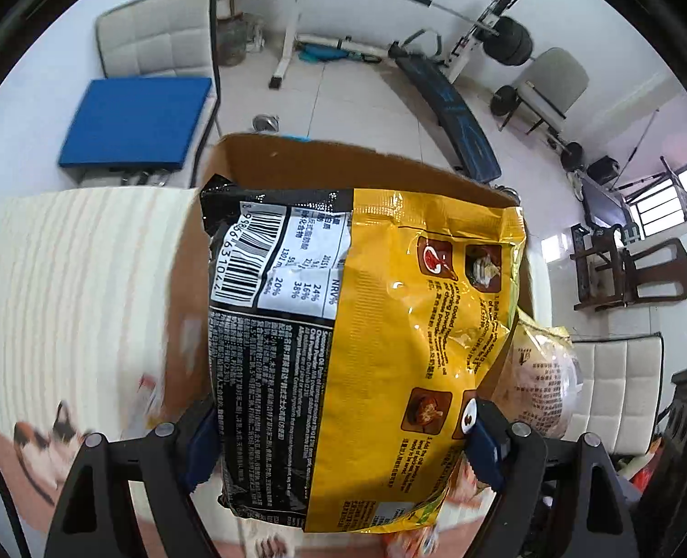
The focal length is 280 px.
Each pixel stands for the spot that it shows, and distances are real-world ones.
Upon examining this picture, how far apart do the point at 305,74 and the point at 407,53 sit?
71.6cm

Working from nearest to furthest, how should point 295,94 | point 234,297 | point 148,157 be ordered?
point 234,297, point 148,157, point 295,94

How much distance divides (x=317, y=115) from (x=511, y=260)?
5.291ft

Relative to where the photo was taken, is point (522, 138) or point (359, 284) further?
point (522, 138)

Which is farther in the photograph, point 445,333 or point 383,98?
point 383,98

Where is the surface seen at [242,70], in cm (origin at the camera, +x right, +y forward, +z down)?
(-64.2, 133.2, -134.2)

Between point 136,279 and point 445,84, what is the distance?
197.7cm

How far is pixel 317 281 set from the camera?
0.073 meters

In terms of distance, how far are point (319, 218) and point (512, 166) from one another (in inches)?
83.38

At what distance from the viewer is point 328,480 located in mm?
72

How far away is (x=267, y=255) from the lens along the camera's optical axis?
0.247 ft

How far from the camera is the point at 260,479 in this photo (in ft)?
0.235

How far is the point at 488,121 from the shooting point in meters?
1.696

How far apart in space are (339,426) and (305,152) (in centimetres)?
25.5

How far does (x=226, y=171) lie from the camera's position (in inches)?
10.15

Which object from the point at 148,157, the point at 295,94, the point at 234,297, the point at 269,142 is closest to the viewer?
the point at 234,297

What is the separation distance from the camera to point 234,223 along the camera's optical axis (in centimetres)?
7.9

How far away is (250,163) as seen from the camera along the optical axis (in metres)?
0.272

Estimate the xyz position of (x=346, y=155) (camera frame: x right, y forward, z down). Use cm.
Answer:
(0.3, 25.9, -12.3)

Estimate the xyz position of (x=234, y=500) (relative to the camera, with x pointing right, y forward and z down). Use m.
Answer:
(-0.040, 0.073, 0.081)

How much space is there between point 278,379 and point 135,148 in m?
0.797

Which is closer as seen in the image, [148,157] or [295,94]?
[148,157]

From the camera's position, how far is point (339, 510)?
73 mm
